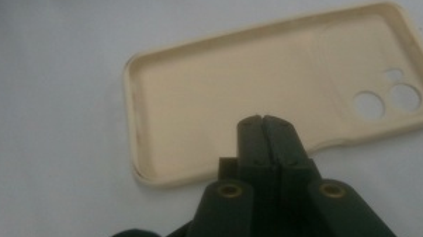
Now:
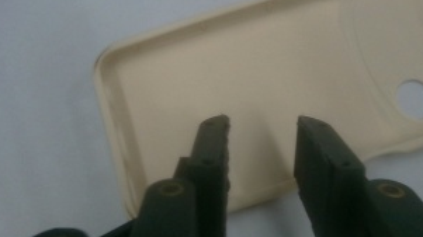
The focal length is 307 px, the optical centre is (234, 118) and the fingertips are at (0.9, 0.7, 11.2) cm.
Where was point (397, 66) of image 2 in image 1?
[355, 83]
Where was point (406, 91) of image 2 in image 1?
[362, 100]
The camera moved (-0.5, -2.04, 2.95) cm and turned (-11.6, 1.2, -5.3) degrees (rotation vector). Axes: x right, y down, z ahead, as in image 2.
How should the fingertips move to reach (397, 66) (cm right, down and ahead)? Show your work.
Match in image 1: (355, 83)
Lens distortion: small
With the camera's turn undone = (355, 83) rotated by (11.6, -1.2, 5.3) degrees = (358, 30)
Shift in x = 358 - 397 = -39 px
Pixels from centre = 358 - 234 = 124 px
Depth = (focal length × move right - pixels from centre × move ahead) / shift = (307 × (-0.5) - 124 × 2.95) / (-39) = (-153.5 - 365.8) / (-39) = -519.3 / (-39) = 13.3 cm
Right of the camera = (x - centre x) × depth / focal length = (397 - 234) × 13.3 / 307 = 7.1 cm
Down from the camera = (y - centre y) × depth / focal length = (66 - 118) × 13.3 / 307 = -2.3 cm
From the fingertips = (right, down, depth) - fingertips = (7.1, -2.3, 13.3) - (0.9, 0.7, 11.2) = (6.2, -3.0, 2.1) cm
Is that point where the fingertips would close? no
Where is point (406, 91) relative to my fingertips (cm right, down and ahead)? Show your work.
Match in image 1: (362, 100)
Lens distortion: small
With the camera's turn undone = (362, 100) rotated by (11.6, -1.2, 5.3) degrees = (362, 49)
Shift in x = 362 - 406 = -44 px
Pixels from centre = 362 - 234 = 128 px
Depth = (focal length × move right - pixels from centre × move ahead) / shift = (307 × (-0.5) - 128 × 2.95) / (-44) = (-153.5 - 377.6) / (-44) = -531.1 / (-44) = 12.1 cm
Right of the camera = (x - centre x) × depth / focal length = (406 - 234) × 12.1 / 307 = 6.8 cm
Down from the camera = (y - centre y) × depth / focal length = (91 - 118) × 12.1 / 307 = -1.1 cm
From the fingertips = (right, down, depth) - fingertips = (6.8, -1.1, 12.1) - (0.9, 0.7, 11.2) = (5.9, -1.8, 0.9) cm
Is that point where the fingertips would close? no
